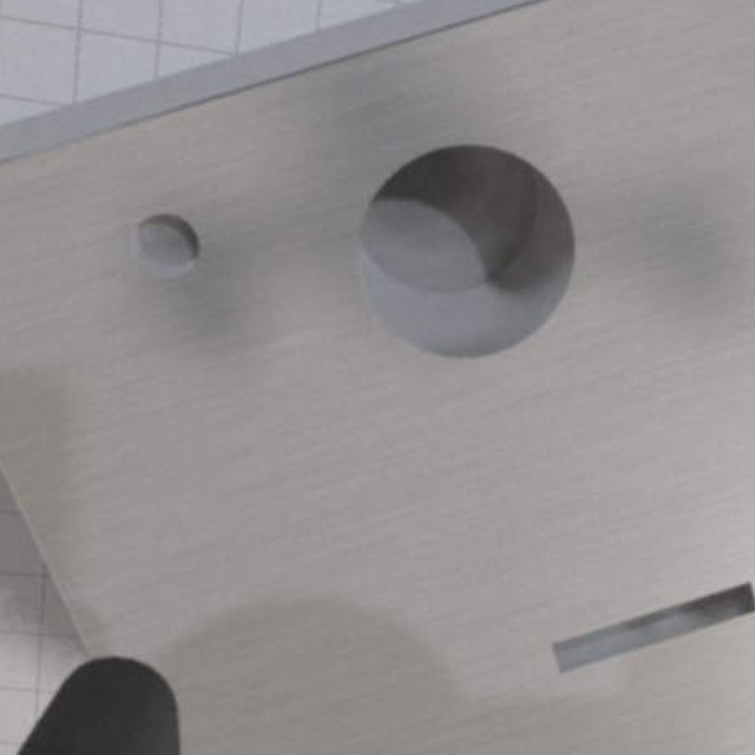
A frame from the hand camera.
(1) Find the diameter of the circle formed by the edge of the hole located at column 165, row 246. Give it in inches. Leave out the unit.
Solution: 0.4
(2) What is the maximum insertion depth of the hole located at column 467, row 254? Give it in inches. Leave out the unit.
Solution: 1.4
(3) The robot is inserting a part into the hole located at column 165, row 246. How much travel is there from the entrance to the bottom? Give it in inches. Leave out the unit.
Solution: 0.3
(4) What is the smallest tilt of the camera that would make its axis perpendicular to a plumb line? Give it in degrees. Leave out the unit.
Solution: 70
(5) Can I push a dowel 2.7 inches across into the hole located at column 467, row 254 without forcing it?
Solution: No.
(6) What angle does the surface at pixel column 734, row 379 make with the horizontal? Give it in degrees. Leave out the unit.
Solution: 0
